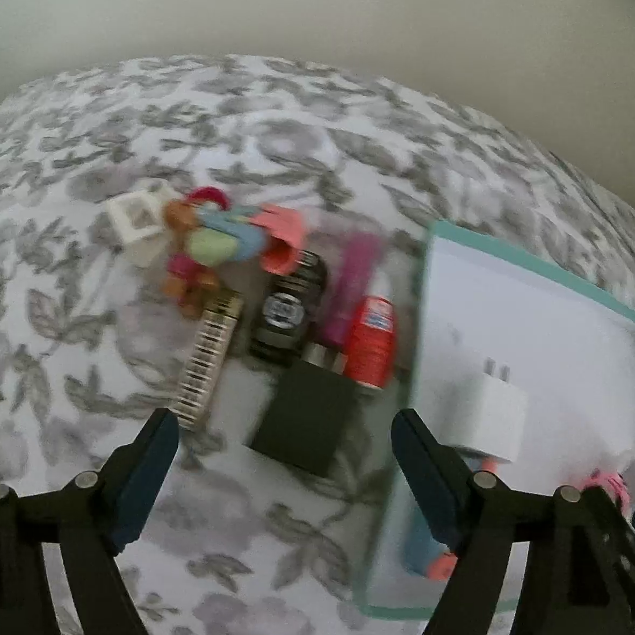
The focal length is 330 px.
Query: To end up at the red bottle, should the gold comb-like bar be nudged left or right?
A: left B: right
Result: B
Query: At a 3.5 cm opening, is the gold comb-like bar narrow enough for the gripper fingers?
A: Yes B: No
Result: A
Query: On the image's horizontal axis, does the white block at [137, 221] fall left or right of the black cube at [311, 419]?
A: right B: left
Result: B
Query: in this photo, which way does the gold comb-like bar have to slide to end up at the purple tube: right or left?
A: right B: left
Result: A
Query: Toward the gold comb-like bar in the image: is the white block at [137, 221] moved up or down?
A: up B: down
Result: B
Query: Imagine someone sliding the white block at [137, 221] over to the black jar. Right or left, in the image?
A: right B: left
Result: A
